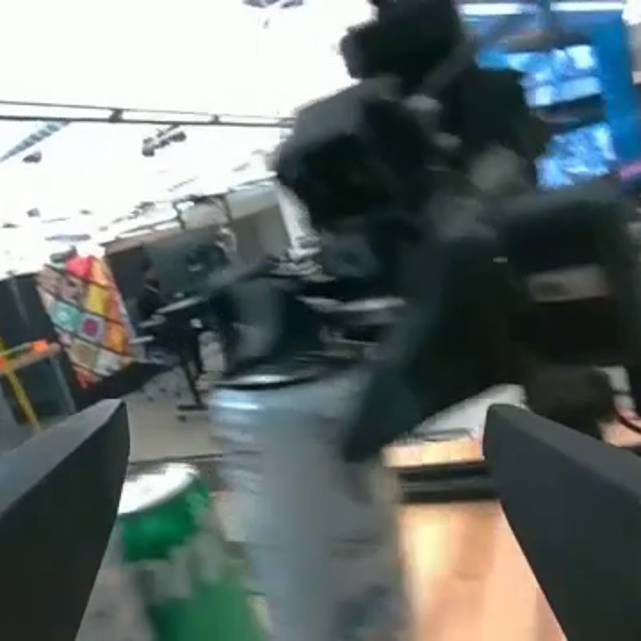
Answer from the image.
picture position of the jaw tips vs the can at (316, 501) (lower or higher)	higher
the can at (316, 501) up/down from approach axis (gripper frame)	56 millimetres down
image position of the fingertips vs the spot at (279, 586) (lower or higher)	higher
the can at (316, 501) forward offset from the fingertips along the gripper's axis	51 millimetres
